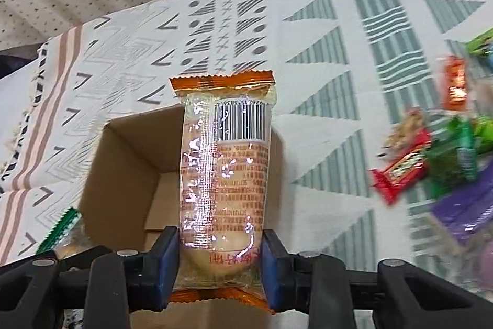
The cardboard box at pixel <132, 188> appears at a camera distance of 394 millimetres.
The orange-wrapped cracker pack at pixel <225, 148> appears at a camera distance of 143 millimetres.
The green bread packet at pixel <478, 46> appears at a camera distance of 316 millimetres.
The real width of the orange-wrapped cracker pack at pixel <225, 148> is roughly 32 millimetres.
